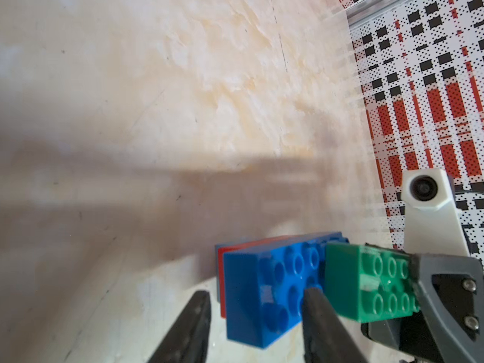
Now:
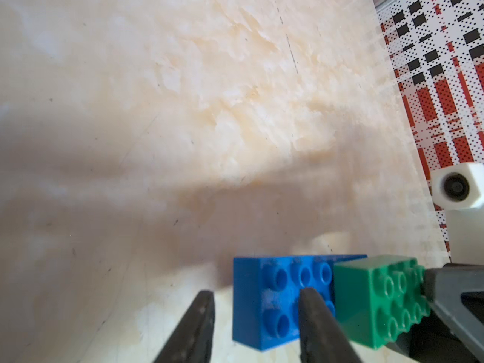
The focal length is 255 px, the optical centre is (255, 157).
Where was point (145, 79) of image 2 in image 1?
[155, 49]
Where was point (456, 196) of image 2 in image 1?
[423, 196]
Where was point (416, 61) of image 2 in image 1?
[379, 80]
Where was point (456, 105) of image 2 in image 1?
[409, 124]
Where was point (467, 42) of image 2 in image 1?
[422, 69]
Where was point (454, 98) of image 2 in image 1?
[408, 117]
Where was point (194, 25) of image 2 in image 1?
[201, 6]
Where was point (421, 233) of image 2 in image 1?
[374, 235]
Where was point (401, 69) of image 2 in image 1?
[365, 86]
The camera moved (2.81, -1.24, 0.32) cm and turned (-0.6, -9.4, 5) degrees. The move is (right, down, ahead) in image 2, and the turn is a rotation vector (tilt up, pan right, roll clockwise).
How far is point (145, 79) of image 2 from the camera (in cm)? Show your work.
Same point in image 1: (155, 49)
Lens distortion: small, but non-square pixels can throw off triangulation
Estimated depth ≈ 15.5 cm
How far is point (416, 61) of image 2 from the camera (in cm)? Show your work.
Same point in image 1: (379, 80)
Lens distortion: small, but non-square pixels can throw off triangulation
Estimated depth ≈ 55.2 cm
